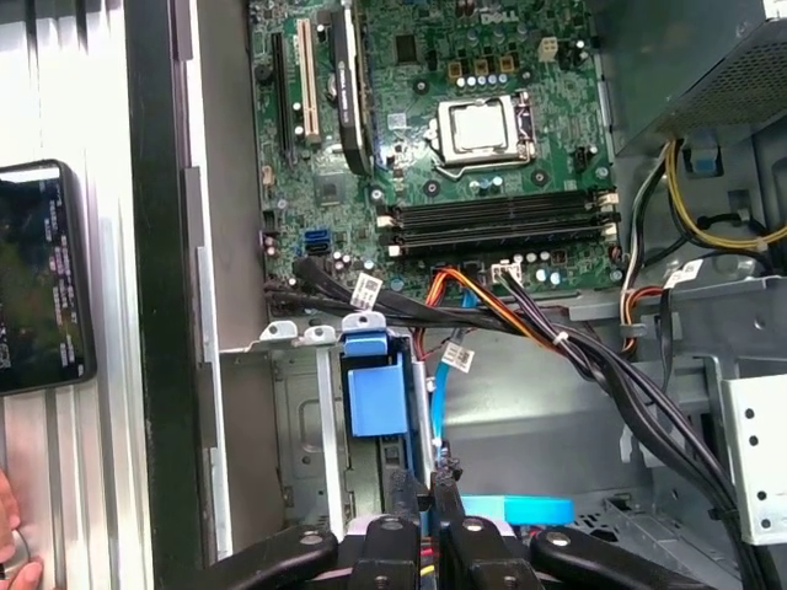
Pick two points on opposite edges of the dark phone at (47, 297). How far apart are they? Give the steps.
Actual size ≈ 16.6 cm
Edges: (47, 160), (47, 387)
Size in the image = 387 − 160 = 227 px
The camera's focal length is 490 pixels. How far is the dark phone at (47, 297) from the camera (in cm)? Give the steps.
Depth = focal length × actual size / size in the image = 490 × 16.6 / 227 = 35.8 cm
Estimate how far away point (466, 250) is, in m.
0.33
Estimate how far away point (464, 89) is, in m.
0.34
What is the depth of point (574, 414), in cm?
34.1
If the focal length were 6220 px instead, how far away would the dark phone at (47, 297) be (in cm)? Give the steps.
Depth = focal length × actual size / size in the image = 6220 × 16.6 / 227 = 454.9 cm
